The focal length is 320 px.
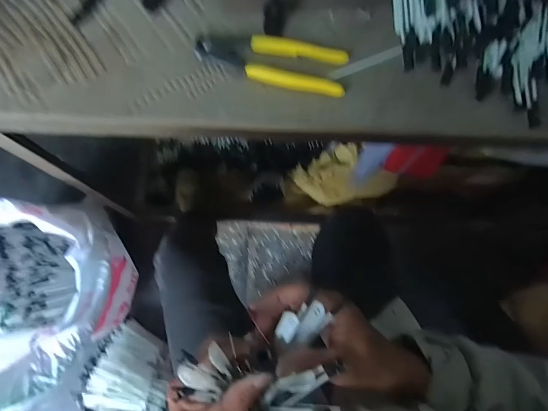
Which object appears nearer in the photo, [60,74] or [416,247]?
[60,74]

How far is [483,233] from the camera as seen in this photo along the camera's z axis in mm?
1093

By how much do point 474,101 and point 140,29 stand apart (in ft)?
1.247

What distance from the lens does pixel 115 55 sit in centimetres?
34.7

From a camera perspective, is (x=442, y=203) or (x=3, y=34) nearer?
(x=3, y=34)

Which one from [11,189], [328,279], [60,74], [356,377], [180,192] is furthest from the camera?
[11,189]

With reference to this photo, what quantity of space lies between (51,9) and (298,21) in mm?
283

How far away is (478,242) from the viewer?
1.106 m

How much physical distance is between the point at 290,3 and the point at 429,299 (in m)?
1.069

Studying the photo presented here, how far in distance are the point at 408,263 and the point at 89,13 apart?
3.749 ft

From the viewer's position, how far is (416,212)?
1.165 m

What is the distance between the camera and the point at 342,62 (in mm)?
360

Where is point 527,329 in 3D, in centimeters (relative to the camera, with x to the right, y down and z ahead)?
(74.3, 36.6, 100.4)

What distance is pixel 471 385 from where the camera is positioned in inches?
11.29

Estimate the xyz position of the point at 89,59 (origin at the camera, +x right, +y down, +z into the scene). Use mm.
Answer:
(-203, -160, 342)

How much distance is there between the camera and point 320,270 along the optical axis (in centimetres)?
65.8

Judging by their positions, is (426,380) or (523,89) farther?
(523,89)

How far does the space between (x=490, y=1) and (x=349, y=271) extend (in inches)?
18.04

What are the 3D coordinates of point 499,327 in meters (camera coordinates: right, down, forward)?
(0.684, 0.371, 1.033)

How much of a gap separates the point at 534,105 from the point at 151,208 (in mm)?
921

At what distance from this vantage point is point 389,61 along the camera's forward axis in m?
0.351

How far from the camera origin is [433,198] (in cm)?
115.1

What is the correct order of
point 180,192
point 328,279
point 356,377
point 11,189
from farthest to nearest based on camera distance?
1. point 11,189
2. point 180,192
3. point 328,279
4. point 356,377
